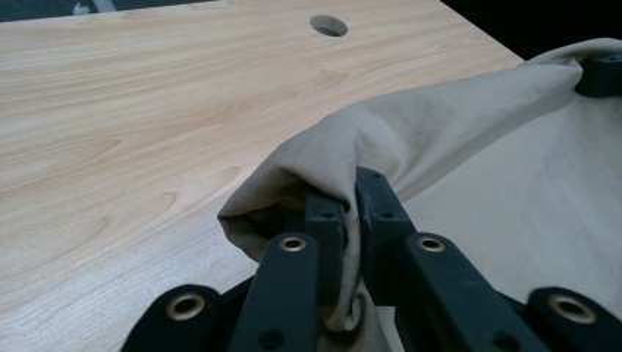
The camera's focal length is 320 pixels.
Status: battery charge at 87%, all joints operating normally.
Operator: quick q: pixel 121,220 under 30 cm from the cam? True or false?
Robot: True.
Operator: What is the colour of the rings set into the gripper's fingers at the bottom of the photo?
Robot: Brass or bronze
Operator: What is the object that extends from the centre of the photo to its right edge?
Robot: It is a piece of fabric.
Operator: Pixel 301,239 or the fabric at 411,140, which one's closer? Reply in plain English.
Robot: Looking at the fabric at 411,140 and pixel 301,239, what sits nearer the lens is pixel 301,239.
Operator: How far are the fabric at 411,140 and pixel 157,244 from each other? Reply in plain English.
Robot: In the real scene, the fabric at 411,140 and pixel 157,244 are separated by 16.5 cm, point to point.
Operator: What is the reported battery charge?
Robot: The reported battery charge is 87%.
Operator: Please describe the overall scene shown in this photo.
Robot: A dark gripper is holding a folded part of a greyish-beige cloth above a light wood-grain tabletop. The cloth extends towards the right, where another dark object touches it near the edge of the view. A round hole is visible in the tabletop near the top.
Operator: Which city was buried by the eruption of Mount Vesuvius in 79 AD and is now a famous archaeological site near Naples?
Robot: The city was Pompeii.
